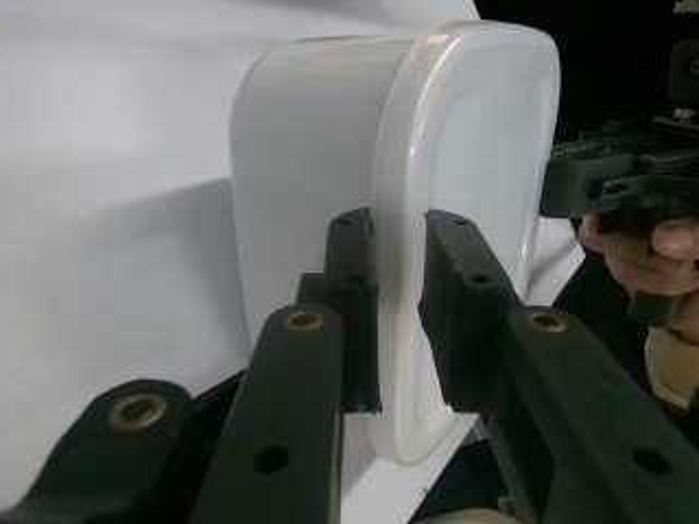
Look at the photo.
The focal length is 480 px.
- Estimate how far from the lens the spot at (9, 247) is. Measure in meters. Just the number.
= 0.130
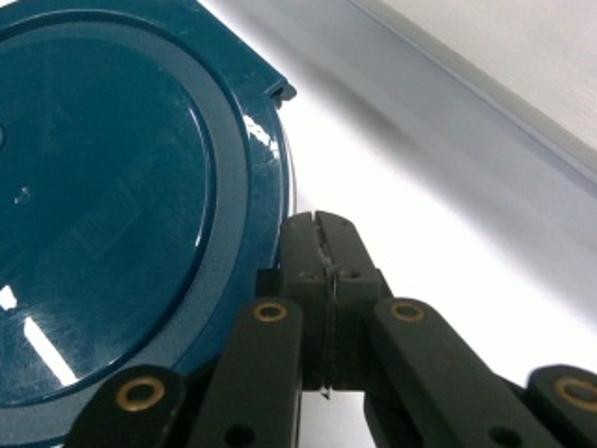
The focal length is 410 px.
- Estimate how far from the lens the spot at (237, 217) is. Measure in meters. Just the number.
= 0.100
